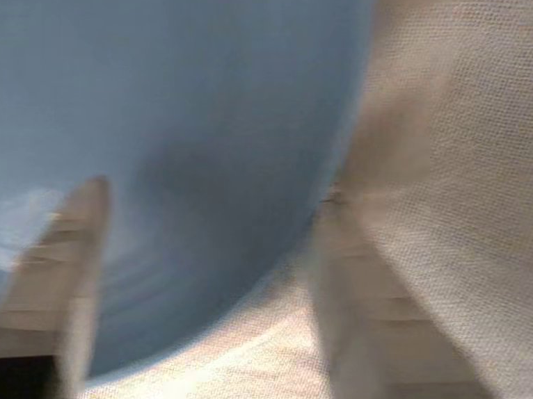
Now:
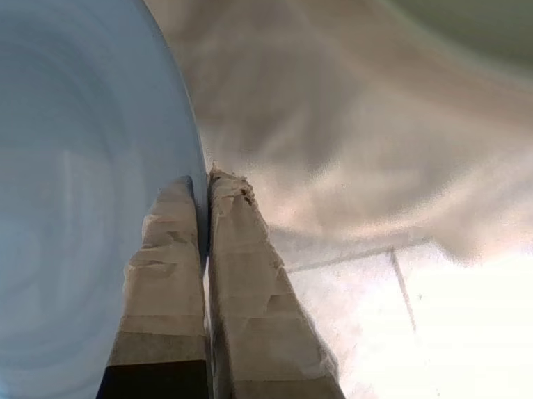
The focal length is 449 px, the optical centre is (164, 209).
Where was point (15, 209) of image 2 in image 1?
out of view
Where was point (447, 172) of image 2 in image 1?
out of view
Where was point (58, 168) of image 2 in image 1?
out of view
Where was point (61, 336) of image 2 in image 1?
out of view
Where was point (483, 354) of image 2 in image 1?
out of view
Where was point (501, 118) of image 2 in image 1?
out of view
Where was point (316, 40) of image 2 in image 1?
out of view
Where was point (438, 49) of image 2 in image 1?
out of view
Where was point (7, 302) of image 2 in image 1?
out of view
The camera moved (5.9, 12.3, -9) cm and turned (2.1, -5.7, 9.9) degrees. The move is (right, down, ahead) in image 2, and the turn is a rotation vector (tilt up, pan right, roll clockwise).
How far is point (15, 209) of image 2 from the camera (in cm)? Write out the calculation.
Match in image 1: out of view, so can't triangulate
Depth by eye: about 18.5 cm
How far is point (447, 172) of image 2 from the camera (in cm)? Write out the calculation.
Match in image 1: out of view, so can't triangulate
Depth by eye: about 15.1 cm
